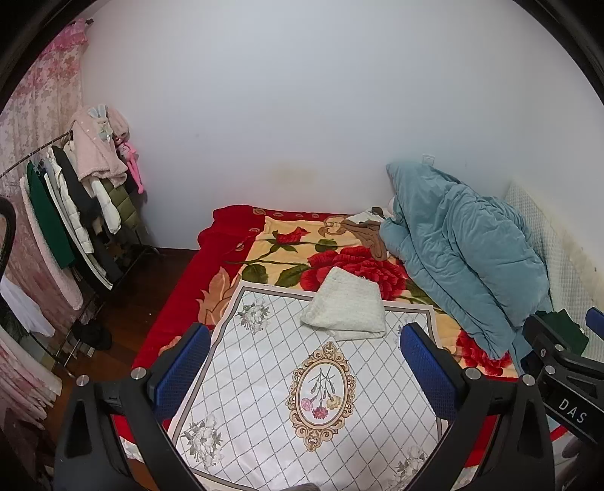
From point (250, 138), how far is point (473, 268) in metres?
1.286

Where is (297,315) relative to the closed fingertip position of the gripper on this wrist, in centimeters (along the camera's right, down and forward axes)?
(-2.4, 18.9, 71.6)

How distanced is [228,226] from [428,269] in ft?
3.536

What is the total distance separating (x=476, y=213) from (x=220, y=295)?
1.129m

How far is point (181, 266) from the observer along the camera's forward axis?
167.1 centimetres

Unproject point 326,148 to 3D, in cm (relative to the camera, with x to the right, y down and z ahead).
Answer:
(12.4, -58.6, 116.8)

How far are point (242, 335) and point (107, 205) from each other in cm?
116.2

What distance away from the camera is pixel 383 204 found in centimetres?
132.7

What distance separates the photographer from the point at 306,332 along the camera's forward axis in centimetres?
78.4

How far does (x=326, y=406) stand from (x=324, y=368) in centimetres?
13.3

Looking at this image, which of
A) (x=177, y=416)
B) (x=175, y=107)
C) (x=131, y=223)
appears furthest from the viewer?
(x=131, y=223)

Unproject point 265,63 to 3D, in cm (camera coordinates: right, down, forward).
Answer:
(-19.9, -99.2, 87.7)

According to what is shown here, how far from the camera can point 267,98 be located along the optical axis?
1012 mm

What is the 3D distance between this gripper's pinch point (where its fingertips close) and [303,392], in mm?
612

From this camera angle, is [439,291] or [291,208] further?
[291,208]

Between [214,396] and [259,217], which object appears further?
[259,217]

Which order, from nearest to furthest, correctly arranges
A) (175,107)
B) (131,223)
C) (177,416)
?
(177,416)
(175,107)
(131,223)

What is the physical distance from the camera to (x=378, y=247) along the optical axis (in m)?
1.116

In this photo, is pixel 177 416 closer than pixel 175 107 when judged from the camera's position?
Yes

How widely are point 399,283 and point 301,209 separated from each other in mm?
763

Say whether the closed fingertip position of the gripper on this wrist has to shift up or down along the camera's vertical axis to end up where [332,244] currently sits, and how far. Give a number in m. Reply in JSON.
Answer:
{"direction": "up", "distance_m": 0.092}

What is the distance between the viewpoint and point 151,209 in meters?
1.535

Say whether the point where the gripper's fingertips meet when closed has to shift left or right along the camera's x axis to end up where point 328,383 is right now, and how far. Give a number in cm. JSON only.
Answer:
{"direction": "right", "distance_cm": 7.8}

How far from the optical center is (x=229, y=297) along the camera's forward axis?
0.910 m

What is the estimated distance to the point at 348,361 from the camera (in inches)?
27.28

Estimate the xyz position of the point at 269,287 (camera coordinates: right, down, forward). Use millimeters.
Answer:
(-144, 136, 954)

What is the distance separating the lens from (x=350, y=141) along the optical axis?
112.5cm
